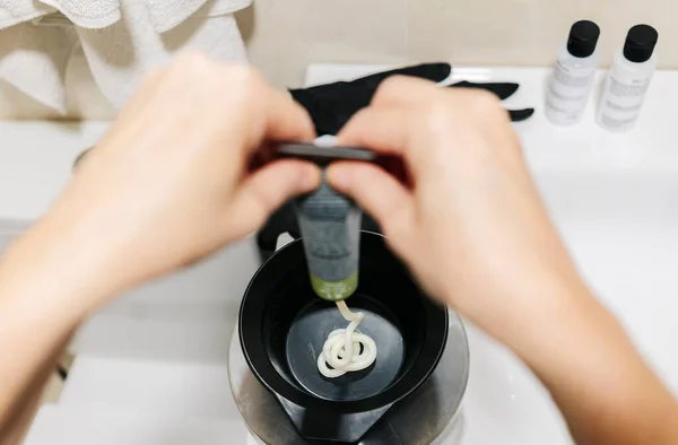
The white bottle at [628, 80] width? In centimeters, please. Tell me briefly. The real width of the white bottle at [628, 80] is roughly 3.4 cm.
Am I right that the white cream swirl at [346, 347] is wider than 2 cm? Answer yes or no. yes
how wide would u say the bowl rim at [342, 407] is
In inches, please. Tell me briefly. The span of the bowl rim at [342, 407] from edge to edge is 4.8 in.
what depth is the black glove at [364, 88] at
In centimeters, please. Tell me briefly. From the viewpoint of this photo, the black glove at [364, 88] is 91.4 cm away.
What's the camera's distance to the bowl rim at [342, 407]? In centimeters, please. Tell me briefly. The camera is separated from the bowl rim at [342, 407] by 71.2 cm.
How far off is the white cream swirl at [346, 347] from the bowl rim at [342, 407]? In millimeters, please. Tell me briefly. Straight-line distance, the bowl rim at [342, 407] to the white cream swirl at [346, 347]: 63 mm.
